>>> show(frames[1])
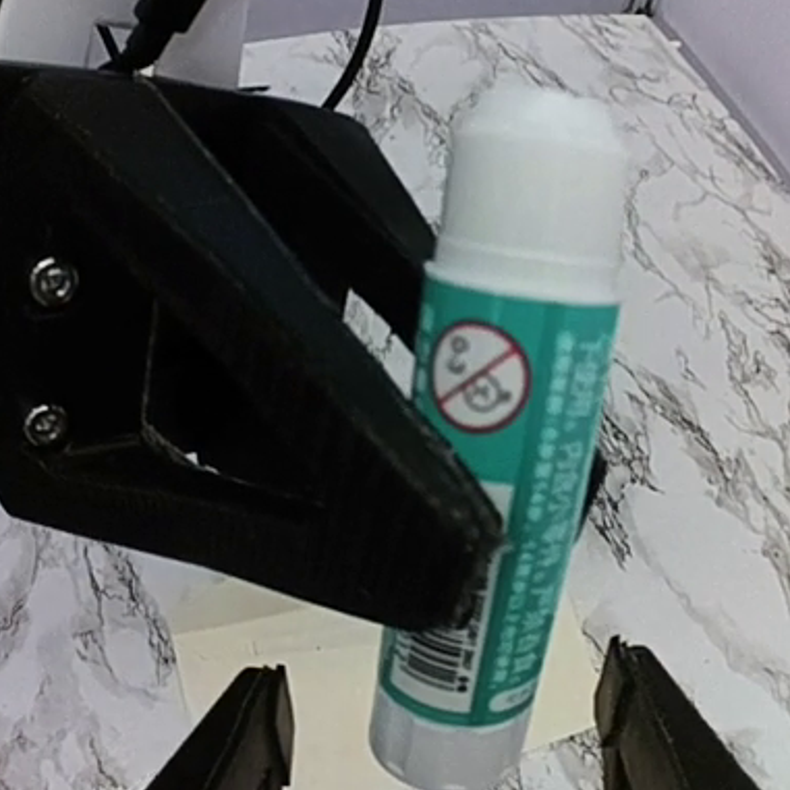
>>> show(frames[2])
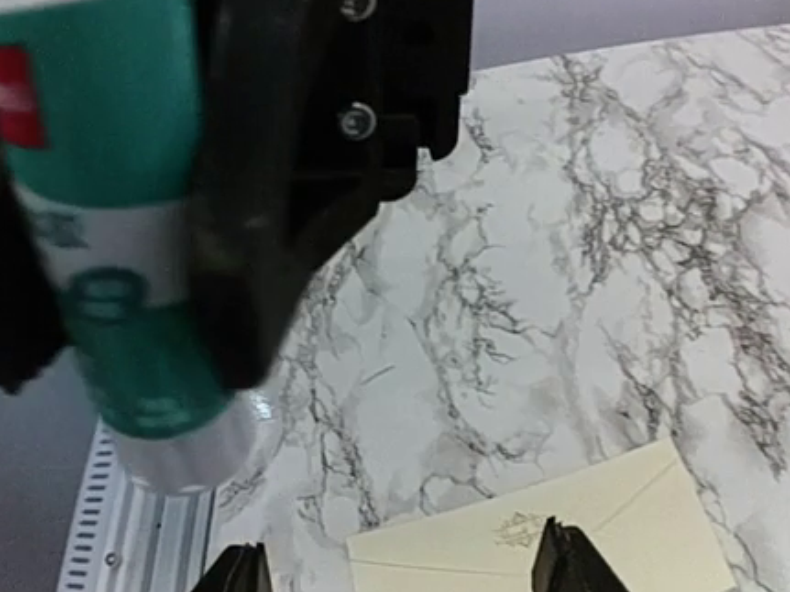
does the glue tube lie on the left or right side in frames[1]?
Right.
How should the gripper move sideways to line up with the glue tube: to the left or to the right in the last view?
Left.
